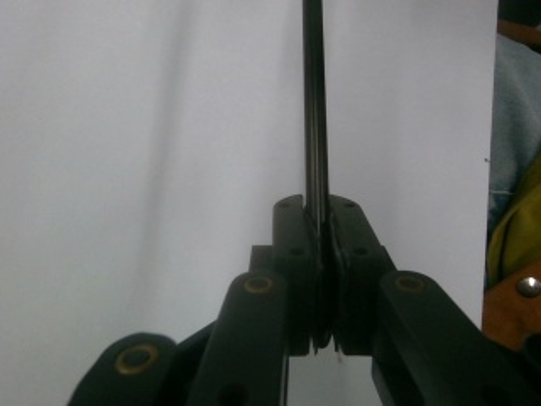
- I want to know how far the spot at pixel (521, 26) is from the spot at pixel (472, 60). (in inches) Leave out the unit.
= 7.6
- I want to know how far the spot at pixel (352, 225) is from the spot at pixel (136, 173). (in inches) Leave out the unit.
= 4.2
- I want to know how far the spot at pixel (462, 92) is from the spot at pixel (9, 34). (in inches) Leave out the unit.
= 8.9
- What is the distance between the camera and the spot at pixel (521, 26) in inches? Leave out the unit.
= 13.2
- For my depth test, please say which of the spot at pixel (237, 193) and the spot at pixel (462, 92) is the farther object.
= spot at pixel (462, 92)
